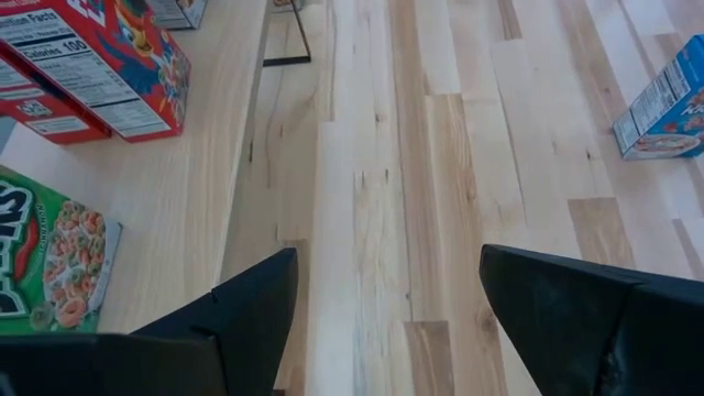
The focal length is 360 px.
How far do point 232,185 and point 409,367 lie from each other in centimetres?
21.8

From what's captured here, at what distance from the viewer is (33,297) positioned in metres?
0.17

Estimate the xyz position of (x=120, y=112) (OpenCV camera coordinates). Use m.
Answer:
(-0.154, -0.058, 0.231)

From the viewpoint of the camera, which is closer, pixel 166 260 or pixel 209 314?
pixel 209 314

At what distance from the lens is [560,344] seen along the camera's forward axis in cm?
7.2

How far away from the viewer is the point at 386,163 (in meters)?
0.40

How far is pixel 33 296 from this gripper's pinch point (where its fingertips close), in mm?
177

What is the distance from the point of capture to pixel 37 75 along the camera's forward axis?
21.1 centimetres

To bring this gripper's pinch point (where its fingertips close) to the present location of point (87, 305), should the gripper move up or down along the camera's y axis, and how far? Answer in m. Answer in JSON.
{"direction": "down", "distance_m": 0.040}

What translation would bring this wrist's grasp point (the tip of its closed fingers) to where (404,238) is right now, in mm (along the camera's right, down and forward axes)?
(40, 18, 254)

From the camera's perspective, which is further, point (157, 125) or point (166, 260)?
point (157, 125)

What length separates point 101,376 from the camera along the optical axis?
0.118 feet

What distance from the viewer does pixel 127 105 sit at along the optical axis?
225 mm

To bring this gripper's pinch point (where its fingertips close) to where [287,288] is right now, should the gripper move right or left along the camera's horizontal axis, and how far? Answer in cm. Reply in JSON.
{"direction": "left", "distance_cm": 2.8}

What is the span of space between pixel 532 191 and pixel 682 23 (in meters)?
0.31

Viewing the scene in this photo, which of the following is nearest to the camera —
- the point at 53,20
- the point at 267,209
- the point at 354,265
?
the point at 53,20

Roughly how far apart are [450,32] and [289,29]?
226mm

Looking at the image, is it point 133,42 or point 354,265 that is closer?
point 133,42

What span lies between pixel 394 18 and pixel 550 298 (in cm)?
50.5

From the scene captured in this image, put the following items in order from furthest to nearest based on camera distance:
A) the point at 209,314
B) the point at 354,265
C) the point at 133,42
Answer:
the point at 354,265
the point at 133,42
the point at 209,314

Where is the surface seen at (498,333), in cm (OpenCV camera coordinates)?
(12.8, 11.8, 31.6)

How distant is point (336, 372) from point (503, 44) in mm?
432

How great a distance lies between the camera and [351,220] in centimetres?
37.8

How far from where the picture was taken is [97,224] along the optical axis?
0.701 feet

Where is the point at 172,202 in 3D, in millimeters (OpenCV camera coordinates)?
(-123, 1, 239)

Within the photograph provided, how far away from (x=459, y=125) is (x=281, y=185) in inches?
8.49

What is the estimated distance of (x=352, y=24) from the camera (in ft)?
1.64
